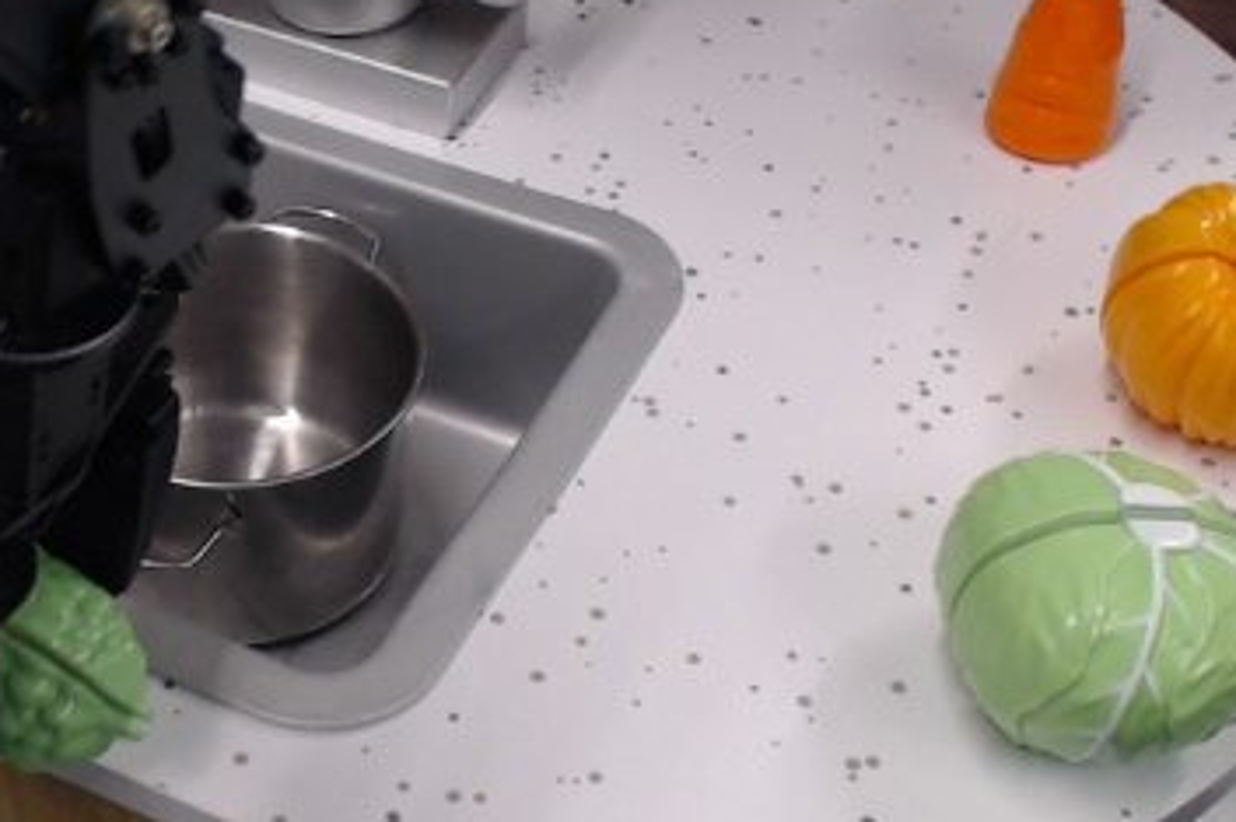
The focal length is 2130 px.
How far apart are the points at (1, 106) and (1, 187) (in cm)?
1.3
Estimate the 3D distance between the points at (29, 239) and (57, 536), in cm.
13.3
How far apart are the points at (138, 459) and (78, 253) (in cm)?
8.8
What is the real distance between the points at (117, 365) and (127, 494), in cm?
3.6
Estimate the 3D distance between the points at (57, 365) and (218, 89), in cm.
5.1
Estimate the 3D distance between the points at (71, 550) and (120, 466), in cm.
3.6
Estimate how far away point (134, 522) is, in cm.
43.2
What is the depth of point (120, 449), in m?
0.42
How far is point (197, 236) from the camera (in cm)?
34.6
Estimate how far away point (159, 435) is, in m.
0.41
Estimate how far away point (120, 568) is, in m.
0.45
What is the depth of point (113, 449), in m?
0.42
